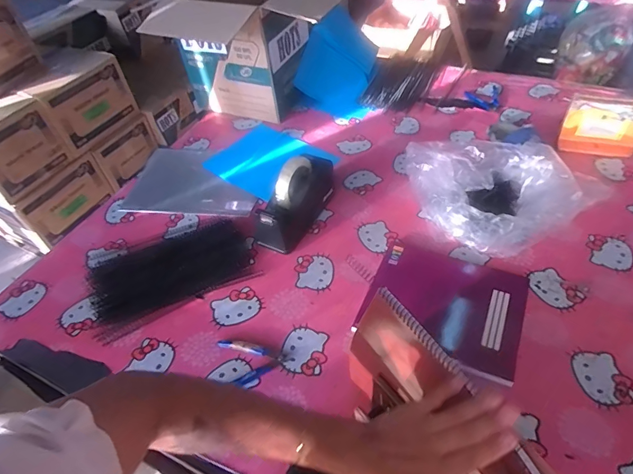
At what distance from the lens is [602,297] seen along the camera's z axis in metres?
0.698

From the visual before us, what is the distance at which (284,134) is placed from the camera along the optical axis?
1114mm

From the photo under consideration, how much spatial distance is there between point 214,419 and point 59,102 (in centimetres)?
199.8

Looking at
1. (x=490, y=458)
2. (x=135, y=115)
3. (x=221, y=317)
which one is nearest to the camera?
(x=490, y=458)

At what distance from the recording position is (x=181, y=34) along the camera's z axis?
106.8cm

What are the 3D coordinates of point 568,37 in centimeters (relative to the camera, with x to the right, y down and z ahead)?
(133.9, -106.4, 217.9)

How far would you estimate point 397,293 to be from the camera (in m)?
0.722

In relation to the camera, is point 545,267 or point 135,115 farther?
point 135,115

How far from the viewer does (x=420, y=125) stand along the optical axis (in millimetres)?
1097

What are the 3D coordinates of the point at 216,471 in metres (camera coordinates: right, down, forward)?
(-0.134, 0.315, 0.559)

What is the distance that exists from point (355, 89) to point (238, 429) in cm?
102.3

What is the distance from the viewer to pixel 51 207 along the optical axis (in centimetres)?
197.1

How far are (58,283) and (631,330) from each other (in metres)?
1.029

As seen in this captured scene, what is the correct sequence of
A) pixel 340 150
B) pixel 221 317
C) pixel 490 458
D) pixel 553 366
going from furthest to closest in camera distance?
pixel 340 150 > pixel 221 317 > pixel 553 366 > pixel 490 458

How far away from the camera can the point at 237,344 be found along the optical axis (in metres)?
0.686

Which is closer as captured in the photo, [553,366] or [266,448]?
[266,448]

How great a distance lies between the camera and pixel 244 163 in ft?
3.376

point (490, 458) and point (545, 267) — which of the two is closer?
point (490, 458)

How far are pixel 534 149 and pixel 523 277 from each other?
0.903 feet

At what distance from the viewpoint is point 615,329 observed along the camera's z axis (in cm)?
65.6

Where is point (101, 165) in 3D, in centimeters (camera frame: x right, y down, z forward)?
(-108.4, -36.3, 211.6)

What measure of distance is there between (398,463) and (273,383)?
273mm

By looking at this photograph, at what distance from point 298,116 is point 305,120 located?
0.031m
